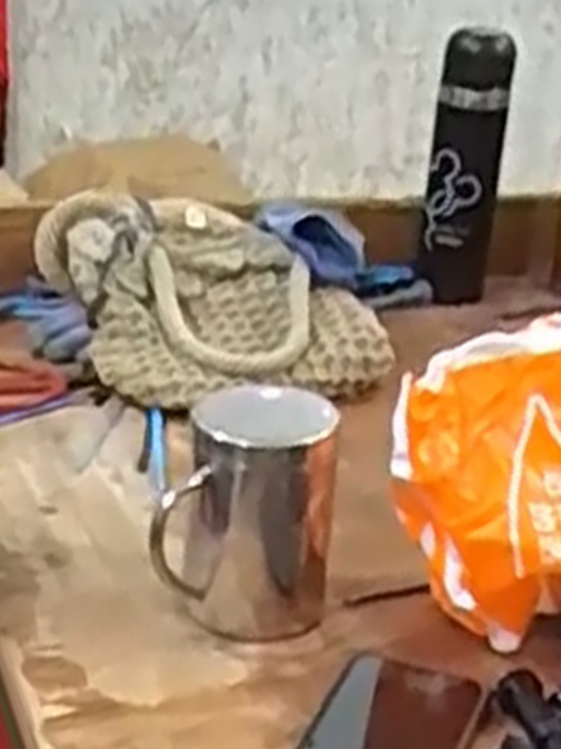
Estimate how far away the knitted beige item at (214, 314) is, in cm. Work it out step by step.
Opposite edges: (87, 349), (394, 349)
True span ≈ 23.6 cm
Span in the image = 394 − 87 = 307 px
Focal length ≈ 1430 px
Distance from the camera = focal length × true span / span in the image = 1430 × 23.6 / 307 = 109.9 cm
